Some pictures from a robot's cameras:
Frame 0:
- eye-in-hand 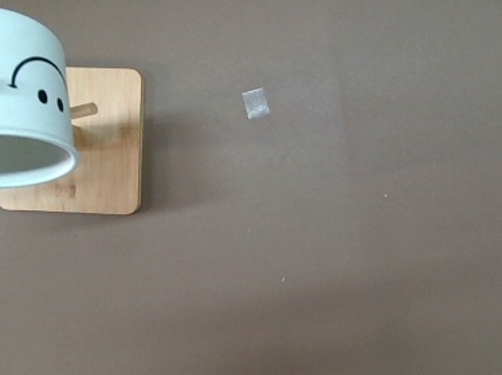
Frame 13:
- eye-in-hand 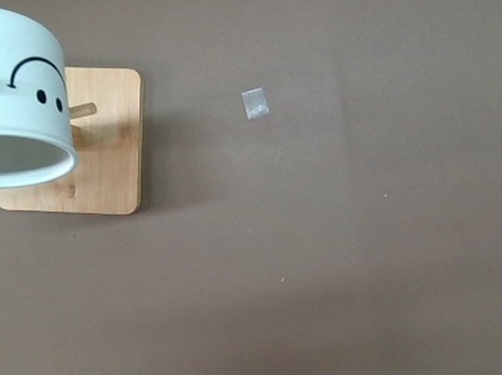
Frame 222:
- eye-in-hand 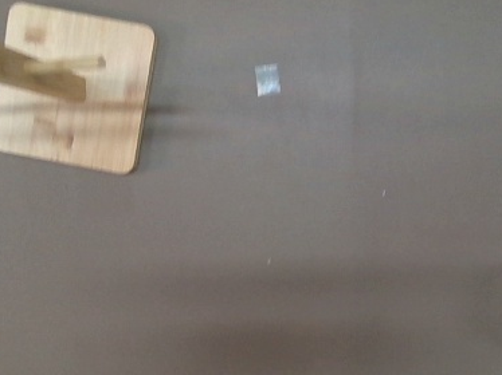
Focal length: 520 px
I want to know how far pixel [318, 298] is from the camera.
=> around 568 millimetres
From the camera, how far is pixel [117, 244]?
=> around 586 millimetres
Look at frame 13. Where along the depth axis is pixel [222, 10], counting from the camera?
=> around 578 millimetres
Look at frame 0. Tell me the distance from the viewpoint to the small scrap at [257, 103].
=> around 576 millimetres
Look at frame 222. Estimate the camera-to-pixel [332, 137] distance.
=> around 559 millimetres
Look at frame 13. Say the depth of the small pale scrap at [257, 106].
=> around 576 millimetres
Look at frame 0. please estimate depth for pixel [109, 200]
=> around 583 millimetres
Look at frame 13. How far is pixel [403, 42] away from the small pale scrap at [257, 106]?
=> around 173 millimetres
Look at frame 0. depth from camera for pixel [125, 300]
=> around 590 millimetres
